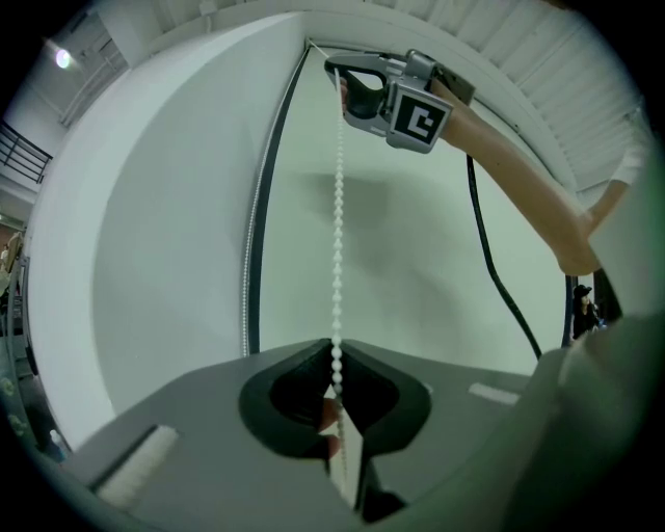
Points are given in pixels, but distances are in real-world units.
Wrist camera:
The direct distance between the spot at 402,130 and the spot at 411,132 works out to 1.0 cm.
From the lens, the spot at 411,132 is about 12.6 cm away.
